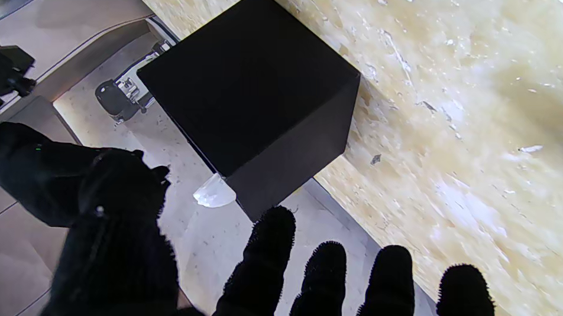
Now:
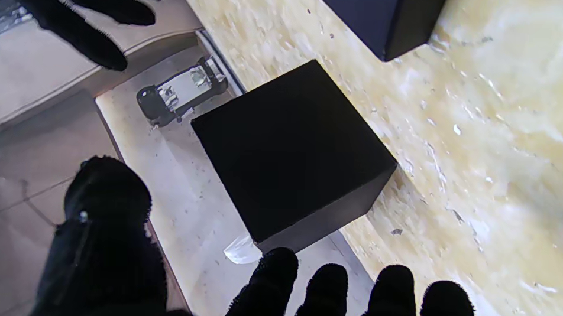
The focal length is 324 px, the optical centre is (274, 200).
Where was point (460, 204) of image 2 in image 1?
[429, 91]
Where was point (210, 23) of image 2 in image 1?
[157, 4]
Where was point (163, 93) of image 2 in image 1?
[122, 86]
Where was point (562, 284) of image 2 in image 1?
[545, 135]
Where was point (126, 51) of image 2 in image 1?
[77, 49]
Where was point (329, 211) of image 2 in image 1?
[298, 139]
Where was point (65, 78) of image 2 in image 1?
hidden
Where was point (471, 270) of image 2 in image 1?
[454, 167]
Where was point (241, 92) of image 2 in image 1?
hidden
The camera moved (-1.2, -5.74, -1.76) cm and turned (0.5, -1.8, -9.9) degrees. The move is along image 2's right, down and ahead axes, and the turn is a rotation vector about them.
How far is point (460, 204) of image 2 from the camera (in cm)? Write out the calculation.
Match in image 1: (429, 91)
Lens distortion: small
Corrected for the turn = (429, 91) rotated by (-0.5, 1.8, 9.9) degrees = (458, 122)
Shift in y = 122 − 204 = -82 px
Pixels from centre = 122 − 200 = -78 px
Depth = (focal length × move down − pixels from centre × move ahead) / shift = (324 × (-5.74) − (-78) × (-1.76)) / (-82) = (-1859.76 − 137.28) / (-82) = -1997.04 / (-82) = 24.4 cm
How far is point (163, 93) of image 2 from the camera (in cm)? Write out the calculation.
Match in image 1: (122, 86)
Lens distortion: small
Corrected for the turn = (122, 86) rotated by (-0.5, 1.8, 9.9) degrees = (156, 67)
Shift in y = 67 − 93 = -26 px
Pixels from centre = 67 − 200 = -133 px
Depth = (focal length × move down − pixels from centre × move ahead) / shift = (324 × (-5.74) − (-133) × (-1.76)) / (-26) = (-1859.76 − 234.08) / (-26) = -2093.84 / (-26) = 80.5 cm
